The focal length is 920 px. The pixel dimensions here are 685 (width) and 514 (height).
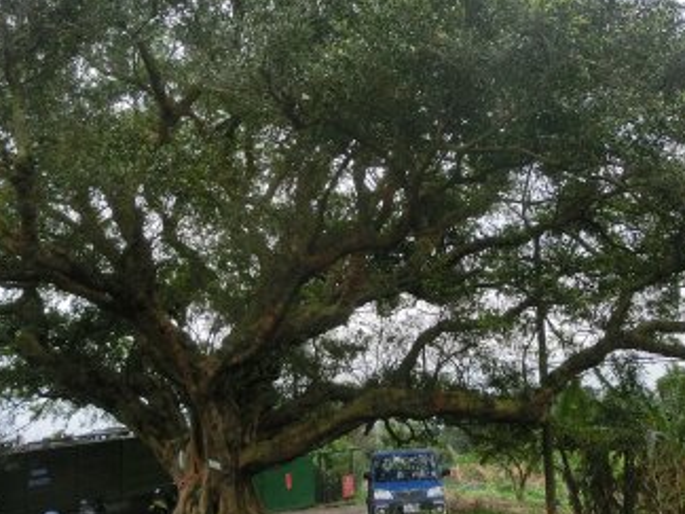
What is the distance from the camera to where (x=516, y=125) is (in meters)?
11.4

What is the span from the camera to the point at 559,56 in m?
10.5

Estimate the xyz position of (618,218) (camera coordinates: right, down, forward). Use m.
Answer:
(4.67, -0.65, 15.76)

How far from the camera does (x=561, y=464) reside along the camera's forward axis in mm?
18036

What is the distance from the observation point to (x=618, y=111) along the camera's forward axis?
1100 centimetres

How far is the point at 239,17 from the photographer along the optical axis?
42.0 ft

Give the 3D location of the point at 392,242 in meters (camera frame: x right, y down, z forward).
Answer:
(0.80, -0.24, 14.90)

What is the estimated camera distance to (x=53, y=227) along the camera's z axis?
54.7 ft

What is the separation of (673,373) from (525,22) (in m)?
8.13

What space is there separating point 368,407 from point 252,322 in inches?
113

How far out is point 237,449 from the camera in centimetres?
1882

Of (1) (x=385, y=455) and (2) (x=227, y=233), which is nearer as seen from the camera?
(2) (x=227, y=233)

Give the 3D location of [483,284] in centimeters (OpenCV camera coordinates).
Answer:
(264, 51, 1746)

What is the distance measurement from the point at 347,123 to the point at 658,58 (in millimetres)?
4066

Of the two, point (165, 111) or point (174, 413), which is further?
point (174, 413)

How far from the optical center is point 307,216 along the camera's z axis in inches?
614

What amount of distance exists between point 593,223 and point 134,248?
8055 mm

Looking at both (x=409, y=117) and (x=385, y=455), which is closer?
(x=409, y=117)

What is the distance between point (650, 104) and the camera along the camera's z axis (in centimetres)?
1121

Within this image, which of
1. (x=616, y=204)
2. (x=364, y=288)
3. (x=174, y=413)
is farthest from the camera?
(x=174, y=413)

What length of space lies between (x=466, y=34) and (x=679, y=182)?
3.41 metres

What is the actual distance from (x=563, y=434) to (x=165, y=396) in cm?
888

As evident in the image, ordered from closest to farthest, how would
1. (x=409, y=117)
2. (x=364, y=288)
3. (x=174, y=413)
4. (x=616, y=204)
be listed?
(x=409, y=117) < (x=616, y=204) < (x=364, y=288) < (x=174, y=413)
